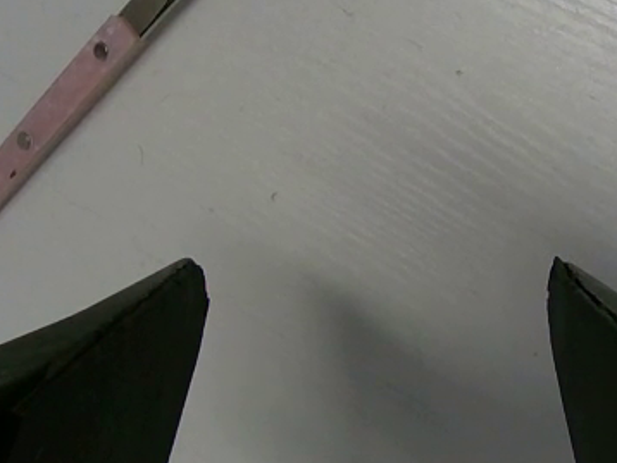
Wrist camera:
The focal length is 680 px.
The z-distance from the camera to the spot at pixel [154, 24] is 22 cm.
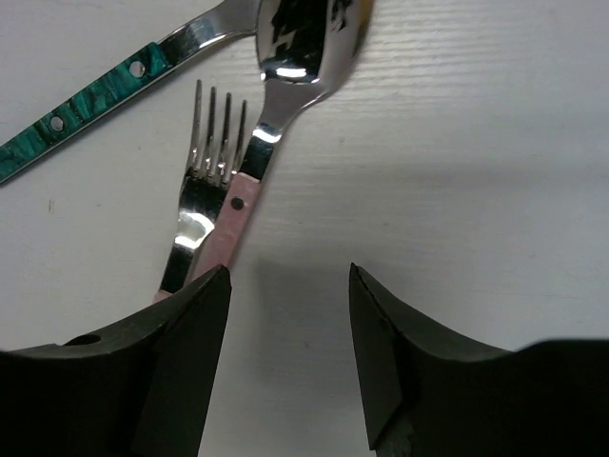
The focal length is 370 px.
The z-distance from the camera to the spot at pixel [169, 268] is 18 cm.
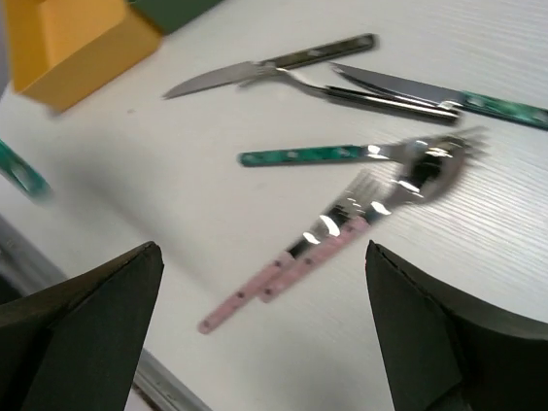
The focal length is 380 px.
The z-distance from the camera to the spot at pixel [204, 277] is 37 cm.
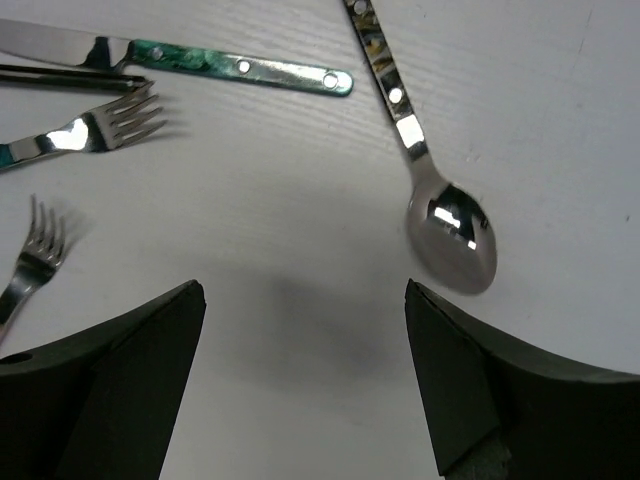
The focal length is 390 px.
The z-distance from the camera to the spot at pixel [527, 128] is 21 cm.
